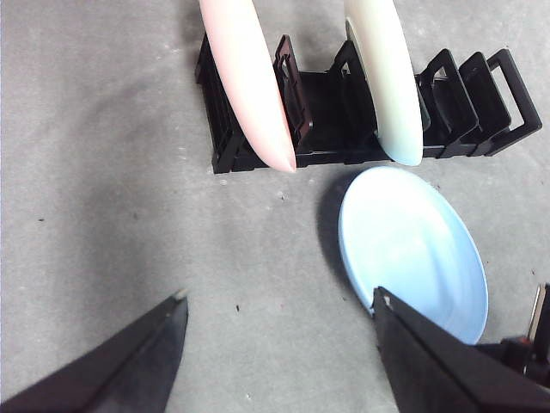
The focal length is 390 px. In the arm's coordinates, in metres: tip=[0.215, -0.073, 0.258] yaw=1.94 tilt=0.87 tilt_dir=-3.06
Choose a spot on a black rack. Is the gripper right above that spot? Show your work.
Black rack: at (329, 109)
Where the gripper would land: (191, 365)
Offset right in the image ≈ 0.130 m
Offset up in the image ≈ 0.282 m
Image right, in the arm's axes = (cos(yaw), sin(yaw)) = (cos(1.94), sin(1.94)) = (-0.361, 0.933)
Image up, in the arm's axes = (-sin(yaw), cos(yaw)) = (-0.933, -0.361)
Move = offset right · image right + offset up · image up = 0.130 · (-0.361, 0.933) + 0.282 · (-0.933, -0.361) = (-0.310, 0.019) m
Target = tip + move = (0.215, -0.073) + (-0.310, 0.019) = (-0.095, -0.054) m
Length of the move = √((-0.310)² + 0.019²) = 0.311 m
Lined up (within 0.02 m)? 0.311 ≥ 0.02, so no
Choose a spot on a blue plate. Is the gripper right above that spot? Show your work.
Blue plate: at (406, 243)
Where the gripper would land: (191, 365)
Offset right in the image ≈ 0.229 m
Offset up in the image ≈ 0.134 m
Image right, in the arm's axes = (cos(yaw), sin(yaw)) = (cos(1.94), sin(1.94)) = (-0.361, 0.933)
Image up, in the arm's axes = (-sin(yaw), cos(yaw)) = (-0.933, -0.361)
Move = offset right · image right + offset up · image up = 0.229 · (-0.361, 0.933) + 0.134 · (-0.933, -0.361) = (-0.208, 0.165) m
Target = tip + move = (0.215, -0.073) + (-0.208, 0.165) = (0.007, 0.092) m
Length of the move = √((-0.208)² + 0.165²) = 0.265 m
Lined up (within 0.02 m)? 0.265 ≥ 0.02, so no
